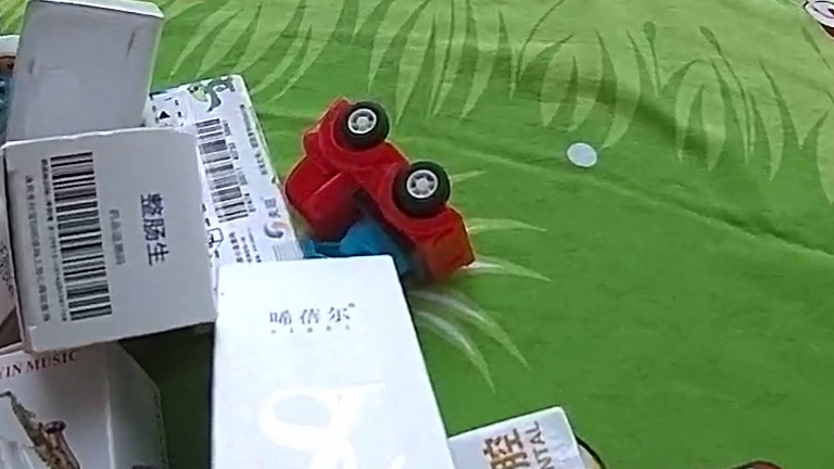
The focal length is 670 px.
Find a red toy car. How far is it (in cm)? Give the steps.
Location: (346, 175)
Endpoints: (306, 131), (450, 275)
Apparent size = sqrt((450 - 306)**2 + (275 - 131)**2) = 204 px
Physical size ~ 5.6 cm
Depth = focal length * physical size / apparent size = 670 * 5.6 / 204 = 18.4 cm
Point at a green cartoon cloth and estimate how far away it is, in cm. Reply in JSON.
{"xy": [787, 73], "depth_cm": 22.8}
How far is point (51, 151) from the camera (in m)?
0.112
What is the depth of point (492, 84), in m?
0.224
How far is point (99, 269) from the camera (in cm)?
11.8
